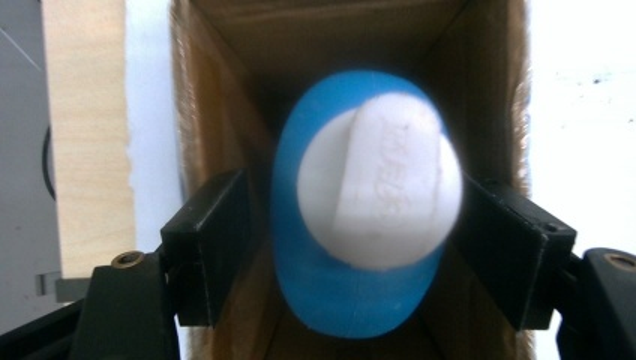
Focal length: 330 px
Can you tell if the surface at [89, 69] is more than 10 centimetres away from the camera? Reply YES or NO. YES
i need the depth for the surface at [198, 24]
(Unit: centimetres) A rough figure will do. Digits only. 9
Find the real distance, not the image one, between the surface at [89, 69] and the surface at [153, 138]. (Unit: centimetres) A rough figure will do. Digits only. 8
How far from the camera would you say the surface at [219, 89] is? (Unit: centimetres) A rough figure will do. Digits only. 11
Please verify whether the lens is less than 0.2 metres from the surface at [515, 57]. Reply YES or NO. YES
